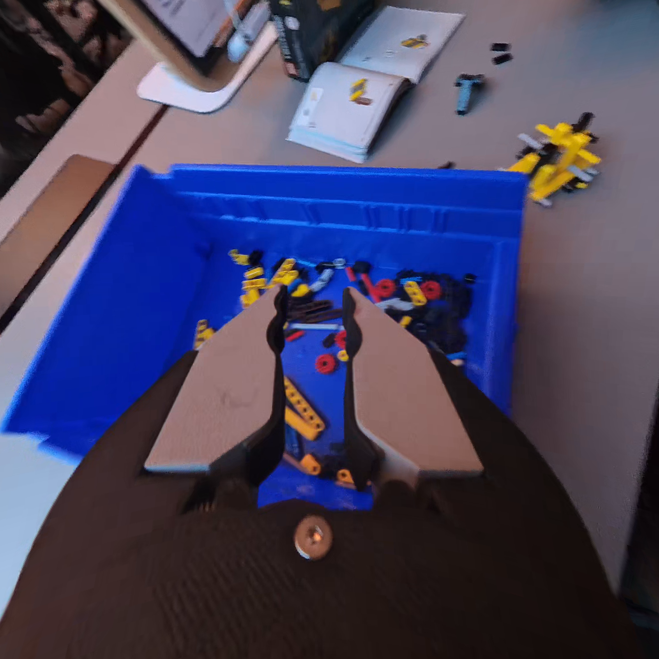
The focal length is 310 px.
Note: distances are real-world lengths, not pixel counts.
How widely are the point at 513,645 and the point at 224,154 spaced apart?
444 mm

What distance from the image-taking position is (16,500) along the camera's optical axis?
281 millimetres

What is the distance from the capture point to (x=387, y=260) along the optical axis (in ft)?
0.89

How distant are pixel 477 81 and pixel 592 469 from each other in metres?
0.35

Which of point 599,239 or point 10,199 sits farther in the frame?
point 10,199

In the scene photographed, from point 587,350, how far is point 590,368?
1.3 centimetres

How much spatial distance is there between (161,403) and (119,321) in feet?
0.70

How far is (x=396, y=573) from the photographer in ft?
0.16

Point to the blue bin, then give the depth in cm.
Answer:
(145, 308), 26.6 cm

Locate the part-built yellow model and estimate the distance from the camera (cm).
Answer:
[558, 162], 27.2 cm

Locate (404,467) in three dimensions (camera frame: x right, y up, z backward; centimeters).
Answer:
(1.5, -2.8, -6.6)

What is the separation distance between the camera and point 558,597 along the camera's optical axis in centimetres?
4.9

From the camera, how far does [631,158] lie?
27.6cm

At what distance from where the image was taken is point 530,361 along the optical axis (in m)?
0.24

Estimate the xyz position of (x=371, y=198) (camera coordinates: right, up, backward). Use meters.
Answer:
(0.028, 0.091, -0.214)

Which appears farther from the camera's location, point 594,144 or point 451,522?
point 594,144

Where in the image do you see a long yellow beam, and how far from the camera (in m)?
(303, 409), 0.251 m

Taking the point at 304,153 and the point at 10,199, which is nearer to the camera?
the point at 304,153

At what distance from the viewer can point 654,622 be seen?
0.36 metres

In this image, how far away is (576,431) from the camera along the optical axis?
8.82 inches
